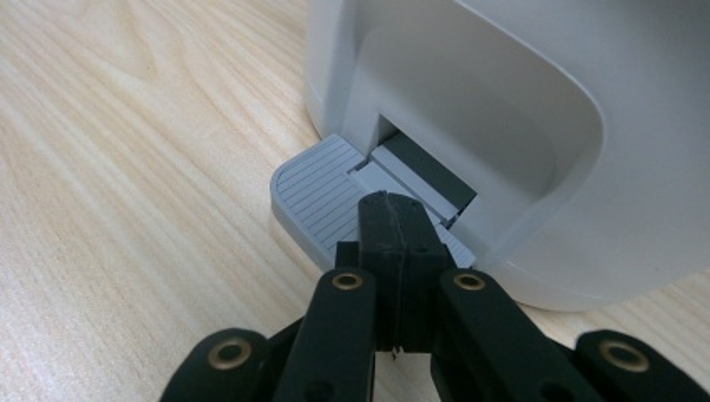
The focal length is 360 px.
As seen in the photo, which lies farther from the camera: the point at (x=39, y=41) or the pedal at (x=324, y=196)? point at (x=39, y=41)
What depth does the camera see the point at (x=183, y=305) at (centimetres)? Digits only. 10.3
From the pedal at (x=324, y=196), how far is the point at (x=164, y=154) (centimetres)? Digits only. 6.2
